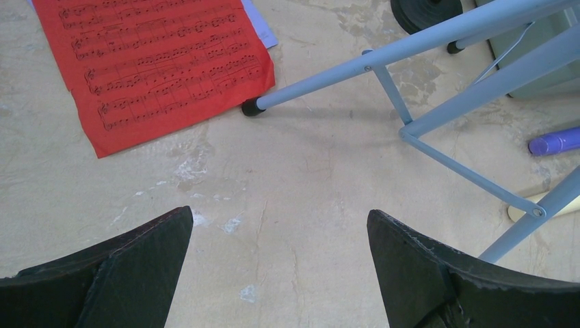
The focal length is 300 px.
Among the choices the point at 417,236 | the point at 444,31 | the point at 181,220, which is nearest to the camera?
the point at 417,236

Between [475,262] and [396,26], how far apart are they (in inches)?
16.11

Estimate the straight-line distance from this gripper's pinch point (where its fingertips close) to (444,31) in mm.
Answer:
147

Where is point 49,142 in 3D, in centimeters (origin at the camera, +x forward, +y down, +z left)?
(28.3, -2.2, 23.7)

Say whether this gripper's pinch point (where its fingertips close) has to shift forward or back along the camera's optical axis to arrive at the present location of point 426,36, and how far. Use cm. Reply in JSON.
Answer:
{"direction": "forward", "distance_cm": 3.6}

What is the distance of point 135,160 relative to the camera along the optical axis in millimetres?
298

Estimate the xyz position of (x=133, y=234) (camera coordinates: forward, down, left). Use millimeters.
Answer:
(103, 24, 56)

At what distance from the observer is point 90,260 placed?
7.9cm

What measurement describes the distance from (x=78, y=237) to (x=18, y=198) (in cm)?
6.4

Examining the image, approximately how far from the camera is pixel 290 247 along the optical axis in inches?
12.35

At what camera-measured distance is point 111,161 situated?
0.29m

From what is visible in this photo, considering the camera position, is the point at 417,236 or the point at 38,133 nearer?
the point at 417,236

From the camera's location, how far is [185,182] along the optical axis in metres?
0.30

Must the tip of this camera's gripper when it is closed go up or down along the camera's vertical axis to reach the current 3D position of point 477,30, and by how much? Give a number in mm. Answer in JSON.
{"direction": "up", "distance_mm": 102}

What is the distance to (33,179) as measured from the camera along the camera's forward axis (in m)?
0.27

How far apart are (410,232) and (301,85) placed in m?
0.18

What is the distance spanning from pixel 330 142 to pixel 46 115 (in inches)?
11.65

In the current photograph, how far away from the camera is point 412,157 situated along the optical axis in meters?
0.37

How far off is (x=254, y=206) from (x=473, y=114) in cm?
32.8

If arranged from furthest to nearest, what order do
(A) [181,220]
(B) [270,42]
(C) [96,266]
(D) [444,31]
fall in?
(B) [270,42], (D) [444,31], (A) [181,220], (C) [96,266]

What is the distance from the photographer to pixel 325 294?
311 millimetres

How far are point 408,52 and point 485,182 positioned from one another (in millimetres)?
141

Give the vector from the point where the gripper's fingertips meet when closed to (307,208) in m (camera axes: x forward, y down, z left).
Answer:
(0.179, 0.024, -0.022)

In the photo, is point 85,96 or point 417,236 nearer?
point 417,236

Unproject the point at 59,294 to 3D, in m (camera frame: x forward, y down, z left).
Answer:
(0.063, 0.028, 0.051)

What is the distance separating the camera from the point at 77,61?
0.999ft

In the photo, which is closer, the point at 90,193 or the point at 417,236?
the point at 417,236
